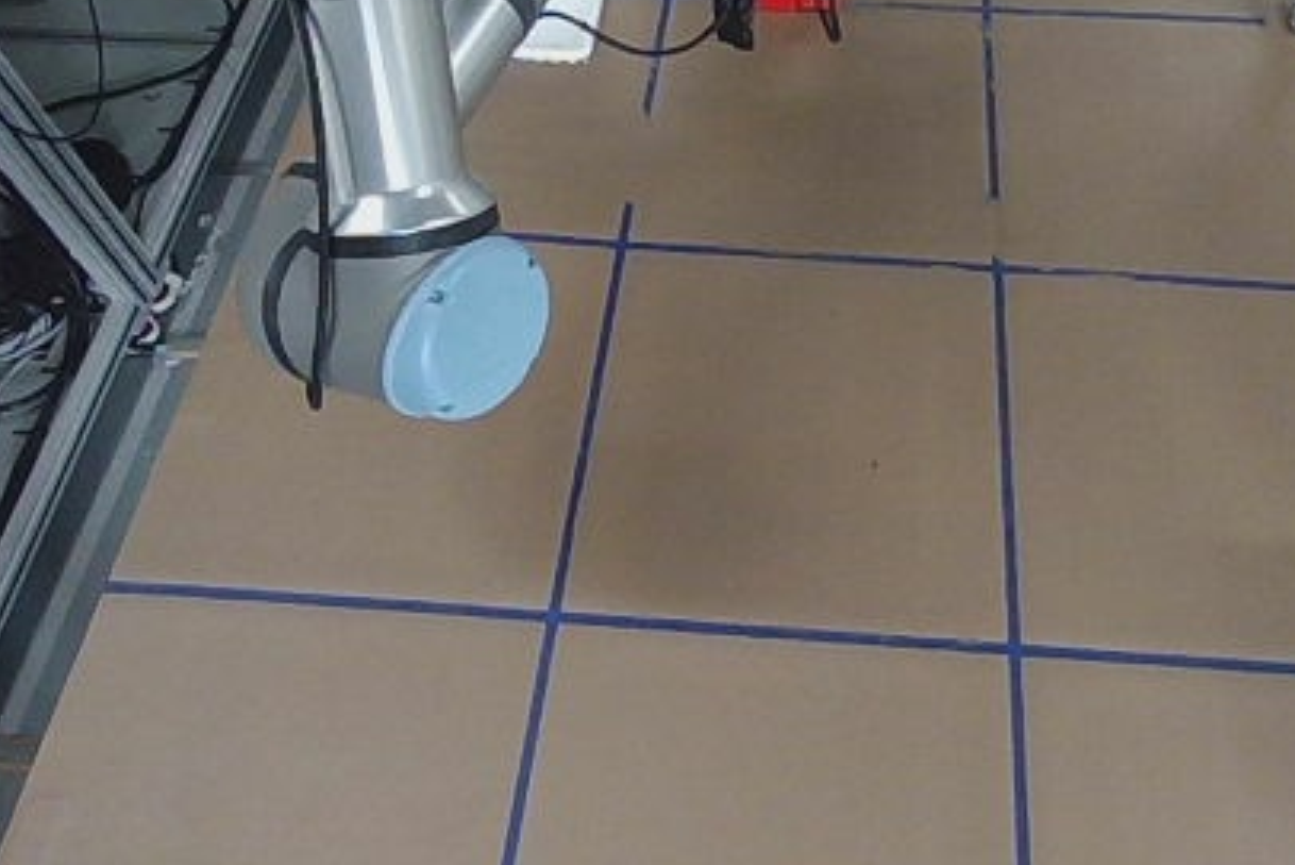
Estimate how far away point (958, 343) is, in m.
1.19
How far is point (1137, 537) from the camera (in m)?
1.06
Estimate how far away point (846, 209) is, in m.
1.28
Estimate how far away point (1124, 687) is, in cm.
98.7
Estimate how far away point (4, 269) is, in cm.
205.8
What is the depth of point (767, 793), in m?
0.94
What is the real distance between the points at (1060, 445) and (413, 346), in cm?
65.9
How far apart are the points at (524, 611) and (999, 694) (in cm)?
41.3
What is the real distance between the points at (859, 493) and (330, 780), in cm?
50.3
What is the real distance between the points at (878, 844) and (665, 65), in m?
0.88
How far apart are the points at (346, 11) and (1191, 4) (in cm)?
113.2
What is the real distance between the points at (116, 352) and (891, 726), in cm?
166.8
